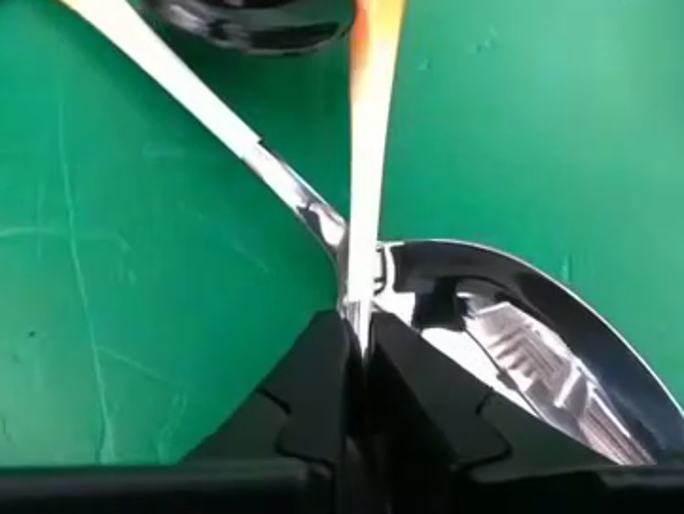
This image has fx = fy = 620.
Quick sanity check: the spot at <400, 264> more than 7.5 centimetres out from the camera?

Yes

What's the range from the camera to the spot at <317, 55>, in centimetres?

12 centimetres

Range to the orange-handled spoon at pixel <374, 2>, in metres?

0.12 metres

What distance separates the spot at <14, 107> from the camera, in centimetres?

10 centimetres

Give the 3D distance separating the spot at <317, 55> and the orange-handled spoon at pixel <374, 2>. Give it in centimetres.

2 centimetres

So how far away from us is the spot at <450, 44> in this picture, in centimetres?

13 centimetres

